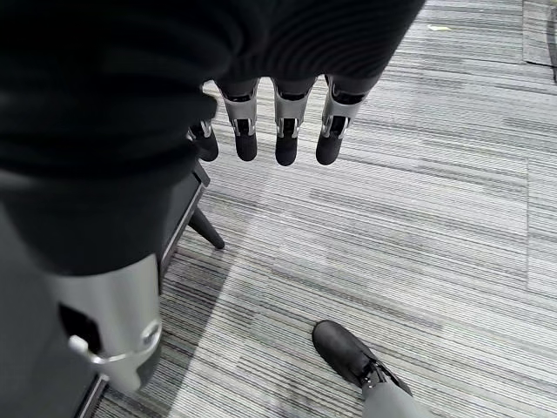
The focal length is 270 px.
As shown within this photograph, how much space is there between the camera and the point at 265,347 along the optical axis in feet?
1.704

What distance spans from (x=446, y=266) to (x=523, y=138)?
383mm

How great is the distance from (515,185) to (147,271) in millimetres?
776

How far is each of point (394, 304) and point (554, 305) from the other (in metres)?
0.279

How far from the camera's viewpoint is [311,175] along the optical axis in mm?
675

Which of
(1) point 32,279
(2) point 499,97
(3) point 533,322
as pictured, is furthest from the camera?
(2) point 499,97

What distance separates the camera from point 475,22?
81.3cm

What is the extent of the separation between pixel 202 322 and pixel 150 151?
55.4 centimetres

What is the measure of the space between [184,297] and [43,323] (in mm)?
356

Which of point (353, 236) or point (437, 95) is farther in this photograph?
point (437, 95)

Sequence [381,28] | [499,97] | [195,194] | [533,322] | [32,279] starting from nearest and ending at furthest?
[381,28]
[32,279]
[195,194]
[533,322]
[499,97]

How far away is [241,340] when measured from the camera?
1.743ft

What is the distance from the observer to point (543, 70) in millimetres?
699

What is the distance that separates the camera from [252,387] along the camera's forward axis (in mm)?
494

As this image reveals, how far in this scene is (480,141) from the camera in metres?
0.645

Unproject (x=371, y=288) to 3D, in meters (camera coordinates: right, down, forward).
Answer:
(0.208, 0.130, 0.540)

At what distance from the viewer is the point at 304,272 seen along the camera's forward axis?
57.0cm

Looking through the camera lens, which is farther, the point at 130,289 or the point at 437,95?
the point at 437,95

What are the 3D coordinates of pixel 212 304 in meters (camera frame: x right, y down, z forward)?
(-0.109, 0.171, 0.573)

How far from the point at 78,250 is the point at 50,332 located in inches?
10.32

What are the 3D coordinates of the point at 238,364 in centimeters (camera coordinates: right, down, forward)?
(-4.9, 26.5, 51.4)

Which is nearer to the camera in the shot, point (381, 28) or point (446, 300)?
point (381, 28)

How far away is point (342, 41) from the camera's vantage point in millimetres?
74
